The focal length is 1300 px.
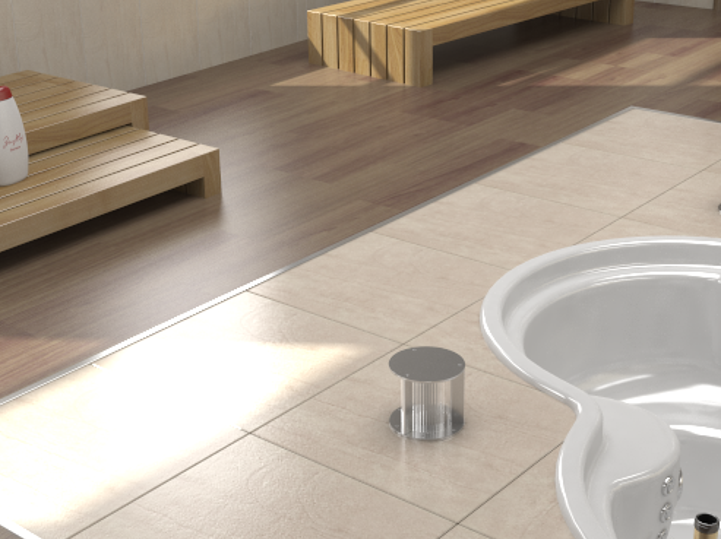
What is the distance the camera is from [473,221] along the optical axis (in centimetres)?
364

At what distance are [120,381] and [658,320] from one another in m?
1.46

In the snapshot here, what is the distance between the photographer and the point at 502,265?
3345 mm

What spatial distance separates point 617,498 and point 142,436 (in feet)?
3.04

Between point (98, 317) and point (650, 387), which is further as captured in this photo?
point (650, 387)

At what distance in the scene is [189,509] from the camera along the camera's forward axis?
2336mm

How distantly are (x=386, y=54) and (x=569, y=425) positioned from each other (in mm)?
2723

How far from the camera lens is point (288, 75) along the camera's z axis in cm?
518

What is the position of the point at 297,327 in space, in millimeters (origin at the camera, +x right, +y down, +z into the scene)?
(-147, 136, 3020)

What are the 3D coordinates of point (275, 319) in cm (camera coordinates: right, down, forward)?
(-20, 12, 307)

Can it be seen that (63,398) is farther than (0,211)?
No

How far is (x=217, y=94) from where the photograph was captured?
16.2 feet

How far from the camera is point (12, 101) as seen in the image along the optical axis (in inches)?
139

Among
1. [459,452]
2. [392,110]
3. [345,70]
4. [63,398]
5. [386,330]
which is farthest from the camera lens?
[345,70]

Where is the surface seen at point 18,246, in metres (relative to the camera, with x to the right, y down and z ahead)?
(-0.94, -0.06, 3.52)

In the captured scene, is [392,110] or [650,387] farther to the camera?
[392,110]

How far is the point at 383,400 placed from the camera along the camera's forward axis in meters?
2.69

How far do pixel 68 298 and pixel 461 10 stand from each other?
101 inches

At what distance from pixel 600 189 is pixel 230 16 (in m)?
2.11

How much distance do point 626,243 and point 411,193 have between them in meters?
0.71

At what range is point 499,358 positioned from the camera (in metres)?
2.85

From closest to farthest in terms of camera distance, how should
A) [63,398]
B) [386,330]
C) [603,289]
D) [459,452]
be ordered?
[459,452], [63,398], [386,330], [603,289]

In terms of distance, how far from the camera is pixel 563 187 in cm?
388
